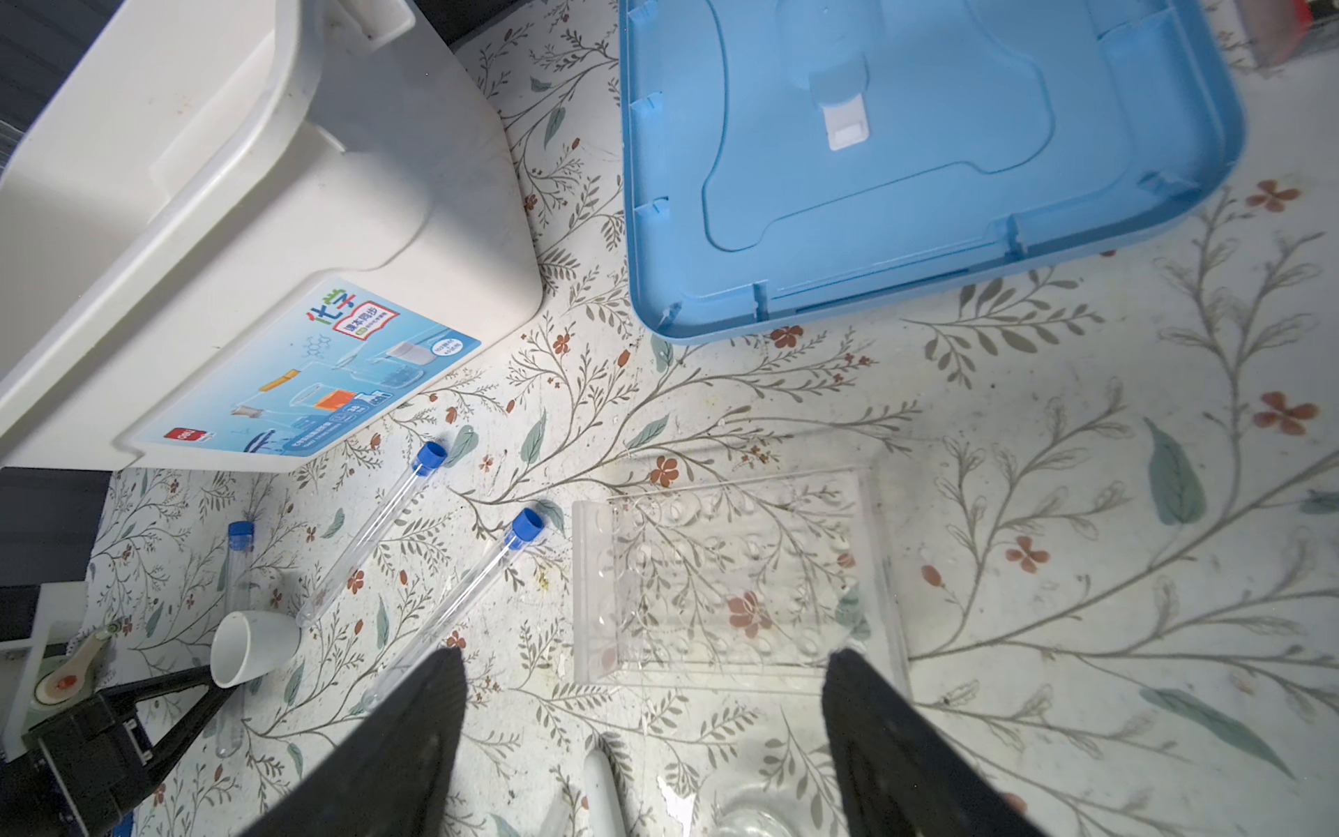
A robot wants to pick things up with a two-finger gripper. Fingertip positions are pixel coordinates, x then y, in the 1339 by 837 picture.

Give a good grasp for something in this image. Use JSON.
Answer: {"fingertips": [[515, 507], [542, 559]]}

